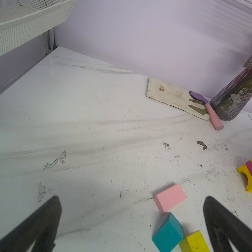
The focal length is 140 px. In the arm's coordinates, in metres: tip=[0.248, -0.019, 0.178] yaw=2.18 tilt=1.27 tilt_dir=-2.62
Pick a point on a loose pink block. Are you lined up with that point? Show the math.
Loose pink block: pixel (169, 197)
Where the gripper would land if it went straight down: (100, 245)
Error right in the picture ≈ 0.118 m
Error up in the picture ≈ 0.068 m
Picture right, in the arm's axes = (cos(yaw), sin(yaw)) = (cos(2.18), sin(2.18)) = (-0.572, 0.820)
Picture up, in the arm's axes = (-sin(yaw), cos(yaw)) = (-0.820, -0.572)
Move = error right · picture right + error up · picture up = 0.118 · (-0.572, 0.820) + 0.068 · (-0.820, -0.572) = (-0.123, 0.058) m
Target = tip + move = (0.248, -0.019) + (-0.123, 0.058) = (0.125, 0.039) m
Length of the move = √((-0.123)² + 0.058²) = 0.136 m
Lined up (within 0.02 m)? 0.136 ≥ 0.02, so no
